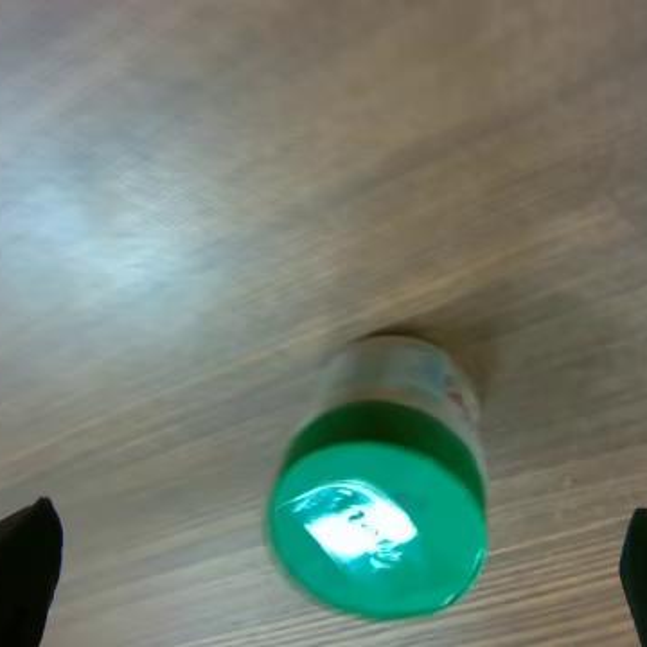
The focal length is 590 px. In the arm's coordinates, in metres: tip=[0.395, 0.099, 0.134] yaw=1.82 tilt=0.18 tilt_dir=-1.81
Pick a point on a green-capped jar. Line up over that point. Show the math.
Green-capped jar: at (376, 505)
Going straight down, the gripper lands at: (361, 449)
Gap right in the picture ~ 0.003 m
Gap up in the picture ~ -0.012 m
Picture right, in the arm's axes = (cos(yaw), sin(yaw)) = (cos(1.82), sin(1.82)) = (-0.247, 0.969)
Picture up, in the arm's axes = (-sin(yaw), cos(yaw)) = (-0.969, -0.247)
Move = gap right * picture right + gap up * picture up = 0.003 * (-0.247, 0.969) + (-0.012) * (-0.969, -0.247) = (0.011, 0.006) m
New position = tip + move = (0.395, 0.099) + (0.011, 0.006) = (0.406, 0.105) m
Distance to move = sqrt(0.011**2 + 0.006**2) = 0.013 m
Lined up already (within 0.02 m)? 0.013 < 0.02, so yes
